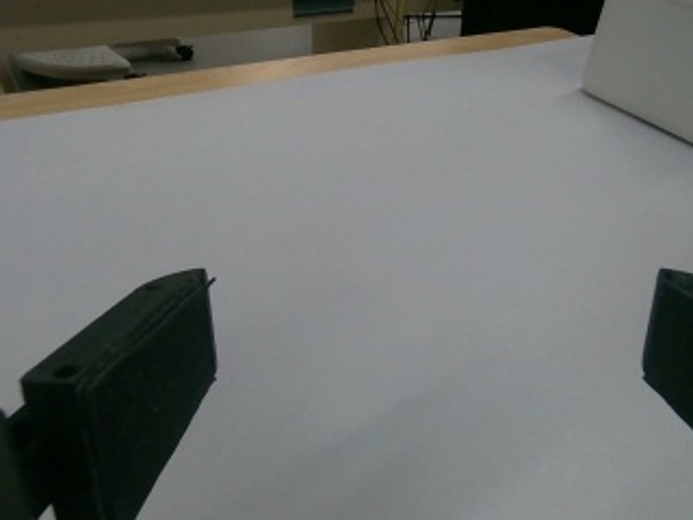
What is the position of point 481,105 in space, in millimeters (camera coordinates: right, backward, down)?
(114, -388, -130)

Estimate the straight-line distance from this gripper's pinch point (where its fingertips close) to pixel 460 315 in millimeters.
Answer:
108

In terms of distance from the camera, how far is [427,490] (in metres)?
0.15

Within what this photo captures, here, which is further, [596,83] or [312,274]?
[596,83]

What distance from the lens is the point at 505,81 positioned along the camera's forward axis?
42.9 centimetres

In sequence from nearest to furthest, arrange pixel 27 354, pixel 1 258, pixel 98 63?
pixel 27 354 → pixel 1 258 → pixel 98 63

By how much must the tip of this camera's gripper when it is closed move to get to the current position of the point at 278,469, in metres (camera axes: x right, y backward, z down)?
(-0.040, -0.047, 0.063)

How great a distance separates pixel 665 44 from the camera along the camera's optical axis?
34.0 cm

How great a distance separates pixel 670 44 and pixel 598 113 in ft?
0.23

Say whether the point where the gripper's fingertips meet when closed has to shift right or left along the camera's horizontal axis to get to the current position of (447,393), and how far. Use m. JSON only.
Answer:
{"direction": "right", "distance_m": 0.023}

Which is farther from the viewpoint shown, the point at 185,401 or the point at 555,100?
the point at 555,100

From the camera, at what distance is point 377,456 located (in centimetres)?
16.3

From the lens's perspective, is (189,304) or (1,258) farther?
(1,258)

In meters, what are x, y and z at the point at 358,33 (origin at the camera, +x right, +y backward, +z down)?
(0.046, -1.728, -0.835)

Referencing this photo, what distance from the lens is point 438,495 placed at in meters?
0.15

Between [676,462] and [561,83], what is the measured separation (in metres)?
0.37

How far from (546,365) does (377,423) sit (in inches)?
3.07

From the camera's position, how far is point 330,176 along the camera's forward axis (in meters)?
0.29

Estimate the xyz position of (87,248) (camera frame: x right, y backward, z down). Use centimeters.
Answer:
(-12.6, -23.7, -0.6)

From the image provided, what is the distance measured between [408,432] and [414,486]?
0.02m

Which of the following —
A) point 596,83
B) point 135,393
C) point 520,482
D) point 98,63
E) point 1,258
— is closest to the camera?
point 135,393

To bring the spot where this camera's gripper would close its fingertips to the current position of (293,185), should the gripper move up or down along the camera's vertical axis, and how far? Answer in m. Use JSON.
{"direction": "up", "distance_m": 0.052}

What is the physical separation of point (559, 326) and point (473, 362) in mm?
50

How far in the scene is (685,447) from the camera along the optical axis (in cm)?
16.8

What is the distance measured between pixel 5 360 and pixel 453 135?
0.29m

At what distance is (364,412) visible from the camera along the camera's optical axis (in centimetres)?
17.6

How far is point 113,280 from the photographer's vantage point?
0.22 meters
